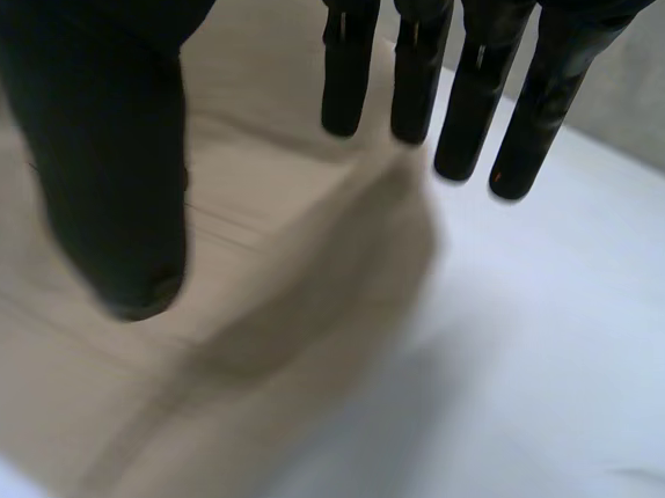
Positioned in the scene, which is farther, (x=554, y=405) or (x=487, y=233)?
(x=487, y=233)

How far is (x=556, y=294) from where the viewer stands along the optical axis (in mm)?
303

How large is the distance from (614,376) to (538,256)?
10.5 cm

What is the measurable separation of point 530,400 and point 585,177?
36.5 cm

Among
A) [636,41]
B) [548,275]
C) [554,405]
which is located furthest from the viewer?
[636,41]

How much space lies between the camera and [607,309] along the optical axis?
0.304 m

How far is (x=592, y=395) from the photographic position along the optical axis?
238 mm

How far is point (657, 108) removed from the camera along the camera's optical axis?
56.5 cm

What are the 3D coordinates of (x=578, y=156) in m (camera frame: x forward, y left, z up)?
(0.560, -0.307, 0.115)

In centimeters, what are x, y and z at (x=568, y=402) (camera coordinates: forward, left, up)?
(23.1, -12.2, -7.9)

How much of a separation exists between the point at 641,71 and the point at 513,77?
16.3 centimetres

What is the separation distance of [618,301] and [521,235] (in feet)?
0.265

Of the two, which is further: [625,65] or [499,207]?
[625,65]

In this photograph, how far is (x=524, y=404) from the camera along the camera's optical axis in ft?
0.741

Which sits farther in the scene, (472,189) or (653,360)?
(472,189)

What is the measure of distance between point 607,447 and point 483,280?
0.378 feet

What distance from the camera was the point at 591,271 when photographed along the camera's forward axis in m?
0.338

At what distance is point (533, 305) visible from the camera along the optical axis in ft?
0.942

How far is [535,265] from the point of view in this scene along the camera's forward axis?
1.060 ft

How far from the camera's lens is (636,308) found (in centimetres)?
31.4

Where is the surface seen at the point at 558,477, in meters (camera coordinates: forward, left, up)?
(0.198, -0.100, -0.101)

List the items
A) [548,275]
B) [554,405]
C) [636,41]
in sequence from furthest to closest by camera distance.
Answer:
[636,41], [548,275], [554,405]

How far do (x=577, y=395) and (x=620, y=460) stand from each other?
35 millimetres
